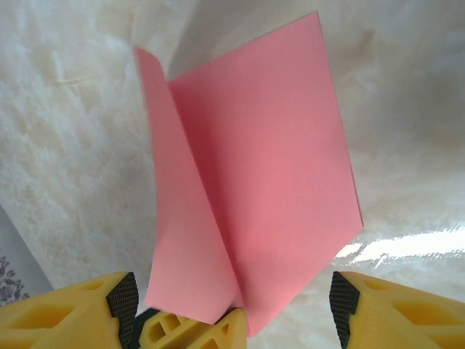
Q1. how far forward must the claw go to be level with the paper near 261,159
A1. Approximately 7.7 cm.

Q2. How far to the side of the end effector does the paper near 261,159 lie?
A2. Right: 1.6 cm.

